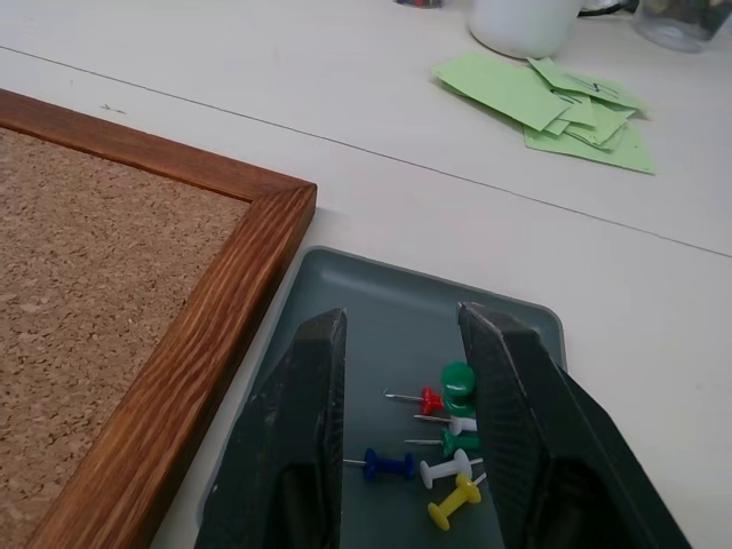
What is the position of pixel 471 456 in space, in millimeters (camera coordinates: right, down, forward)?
(33, 53, 134)

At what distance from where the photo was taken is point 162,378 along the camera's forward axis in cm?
11.3

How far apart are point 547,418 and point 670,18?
487 millimetres

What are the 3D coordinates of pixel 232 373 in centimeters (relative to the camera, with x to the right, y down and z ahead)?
(-3.7, 2.8, 13.1)

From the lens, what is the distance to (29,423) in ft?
0.337

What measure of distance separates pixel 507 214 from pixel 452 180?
0.032 metres

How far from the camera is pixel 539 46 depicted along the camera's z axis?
326 mm

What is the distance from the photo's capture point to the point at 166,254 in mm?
140

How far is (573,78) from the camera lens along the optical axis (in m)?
0.326

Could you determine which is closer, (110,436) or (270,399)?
(270,399)

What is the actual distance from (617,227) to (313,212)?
155 millimetres

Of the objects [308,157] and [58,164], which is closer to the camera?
[58,164]

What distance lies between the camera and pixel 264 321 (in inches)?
5.78

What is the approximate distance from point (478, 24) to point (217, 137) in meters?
0.234

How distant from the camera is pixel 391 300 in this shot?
6.37 inches

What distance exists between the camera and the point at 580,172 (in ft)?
0.836

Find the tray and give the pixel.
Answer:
(383,334)

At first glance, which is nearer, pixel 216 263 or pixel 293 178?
pixel 216 263
